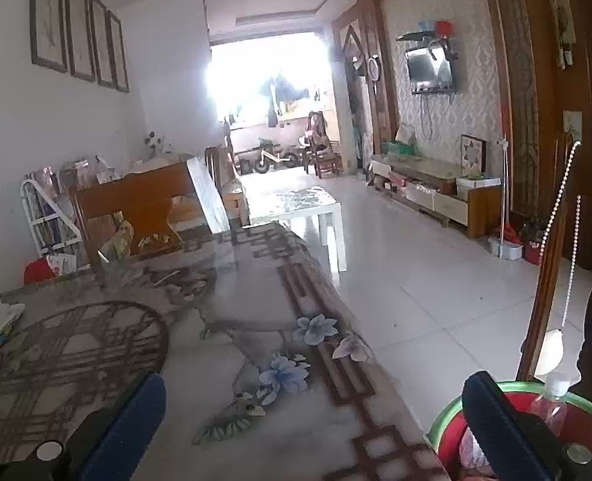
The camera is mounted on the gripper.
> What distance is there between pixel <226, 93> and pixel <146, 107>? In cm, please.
Approximately 181.1cm
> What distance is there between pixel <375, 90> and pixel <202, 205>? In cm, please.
Approximately 389.1cm
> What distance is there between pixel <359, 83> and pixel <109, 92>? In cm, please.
Approximately 335.7cm
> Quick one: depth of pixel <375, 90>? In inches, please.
Approximately 164.2in
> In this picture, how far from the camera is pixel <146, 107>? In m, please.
Approximately 3.319m
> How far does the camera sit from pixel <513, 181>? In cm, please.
Approximately 225.6cm
